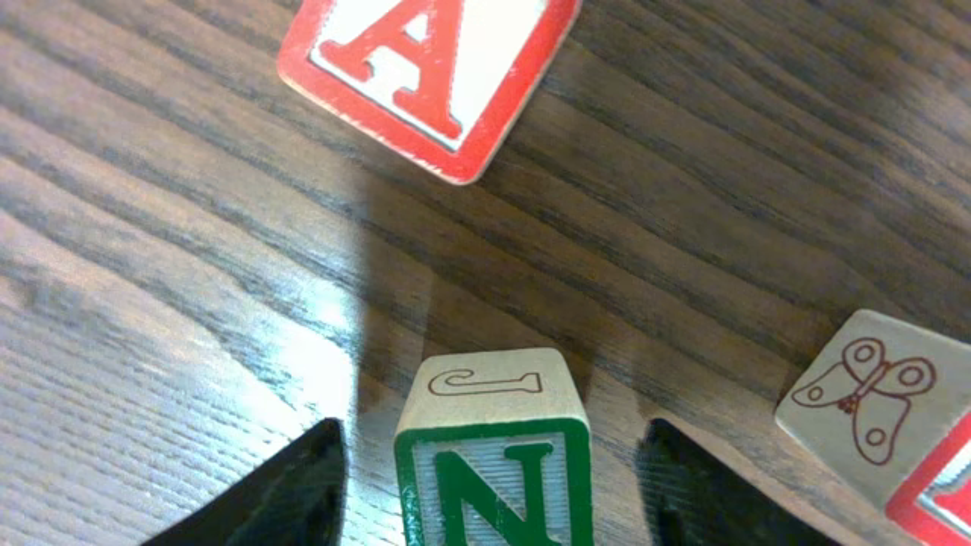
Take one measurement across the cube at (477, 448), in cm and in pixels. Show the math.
Real size ≈ 2.9 cm
Opposite edges: (395, 450), (589, 446)
Size in the image = √((589 - 395)² + (450 - 446)²) = 194 px
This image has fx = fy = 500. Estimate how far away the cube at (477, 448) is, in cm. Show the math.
Depth = focal length × real size / size in the image = 500 × 2.9 / 194 = 7.5 cm
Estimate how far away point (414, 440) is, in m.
0.07
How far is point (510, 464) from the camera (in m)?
0.07
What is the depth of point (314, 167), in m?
0.10
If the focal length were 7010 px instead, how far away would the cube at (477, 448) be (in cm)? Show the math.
Depth = focal length × real size / size in the image = 7010 × 2.9 / 194 = 104.8 cm
